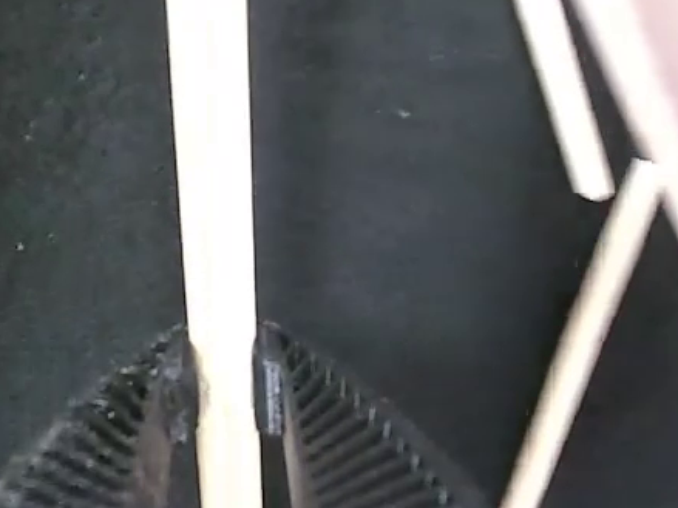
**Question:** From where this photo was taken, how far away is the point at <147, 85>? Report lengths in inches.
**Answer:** 5.1 inches

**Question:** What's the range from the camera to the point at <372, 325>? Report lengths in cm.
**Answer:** 14.9 centimetres

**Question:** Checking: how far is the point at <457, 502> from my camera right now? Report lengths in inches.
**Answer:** 3.5 inches

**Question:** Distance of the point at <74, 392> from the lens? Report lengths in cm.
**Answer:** 13.7 centimetres

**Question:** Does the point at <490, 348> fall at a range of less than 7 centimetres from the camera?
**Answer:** nope

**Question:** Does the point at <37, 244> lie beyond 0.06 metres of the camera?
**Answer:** yep

